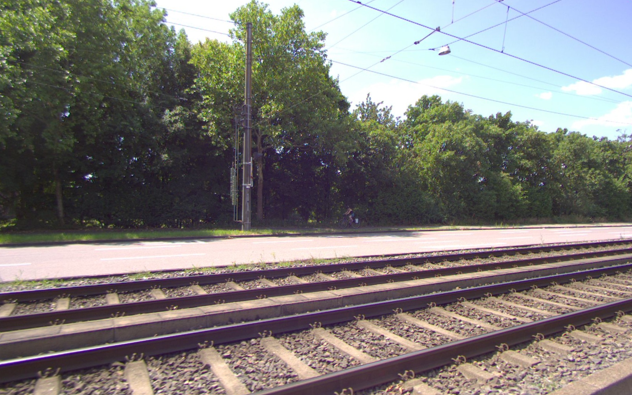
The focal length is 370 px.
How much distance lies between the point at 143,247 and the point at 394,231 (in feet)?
45.8

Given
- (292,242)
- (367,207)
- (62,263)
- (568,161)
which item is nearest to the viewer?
(62,263)

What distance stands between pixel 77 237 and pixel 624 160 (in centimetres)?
6071

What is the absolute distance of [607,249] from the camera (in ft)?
39.9

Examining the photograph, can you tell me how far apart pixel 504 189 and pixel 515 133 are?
682 cm

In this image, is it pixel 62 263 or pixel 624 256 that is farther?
pixel 624 256

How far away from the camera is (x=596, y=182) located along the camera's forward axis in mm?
43814

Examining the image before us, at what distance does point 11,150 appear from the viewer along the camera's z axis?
68.7 feet

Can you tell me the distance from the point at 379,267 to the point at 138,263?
561 centimetres

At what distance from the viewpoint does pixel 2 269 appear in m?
7.65

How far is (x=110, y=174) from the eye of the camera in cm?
2429

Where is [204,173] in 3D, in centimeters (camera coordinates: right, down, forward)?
(-794, -169, 2642)

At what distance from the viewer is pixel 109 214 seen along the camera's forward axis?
24340 millimetres

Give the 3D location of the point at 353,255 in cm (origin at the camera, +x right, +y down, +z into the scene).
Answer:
(96, 145, 969)

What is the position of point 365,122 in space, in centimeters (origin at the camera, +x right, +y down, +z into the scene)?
(413, -608, 3162)

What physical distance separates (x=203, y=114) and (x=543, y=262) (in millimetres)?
20220

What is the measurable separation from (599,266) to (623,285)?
1.83 meters

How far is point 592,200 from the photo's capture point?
43.4 m

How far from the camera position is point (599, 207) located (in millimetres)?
43938

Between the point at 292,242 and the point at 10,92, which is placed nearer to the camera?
the point at 292,242

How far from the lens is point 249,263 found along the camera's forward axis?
8125 mm

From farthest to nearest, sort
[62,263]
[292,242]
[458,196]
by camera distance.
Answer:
[458,196] → [292,242] → [62,263]

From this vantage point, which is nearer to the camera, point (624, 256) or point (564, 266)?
point (564, 266)
